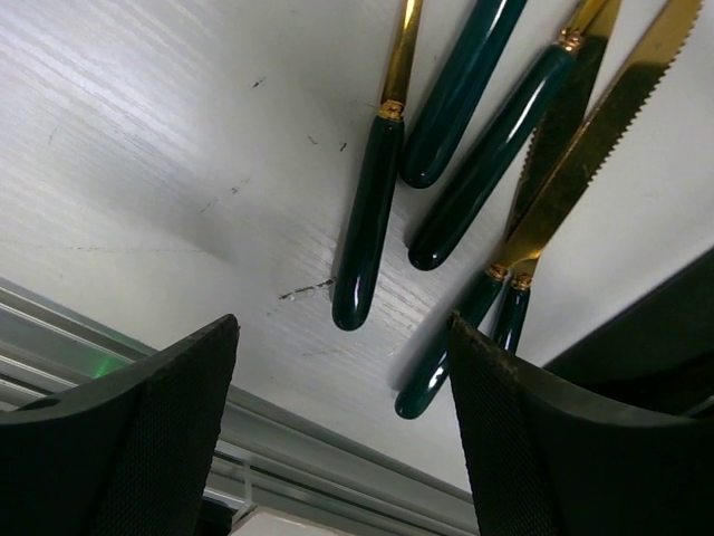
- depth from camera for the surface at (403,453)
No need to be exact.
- Approximately 0.24 m.
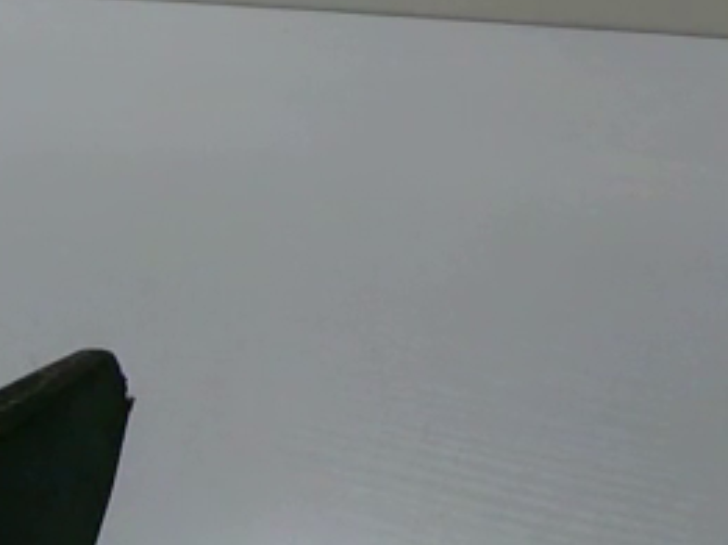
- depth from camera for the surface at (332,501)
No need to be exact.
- Approximately 0.42 m.
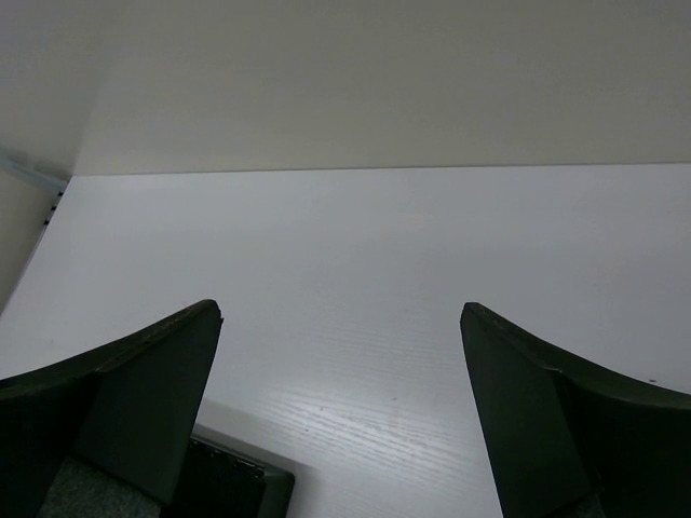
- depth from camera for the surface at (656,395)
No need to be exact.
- Approximately 0.07 m.
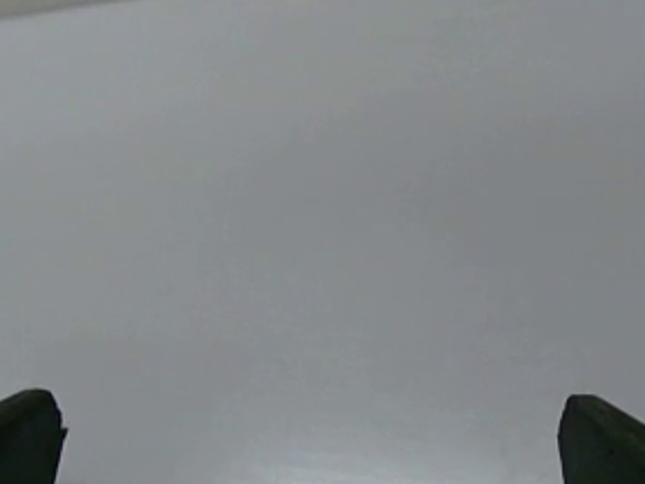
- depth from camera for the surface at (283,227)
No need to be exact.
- Approximately 0.44 m.
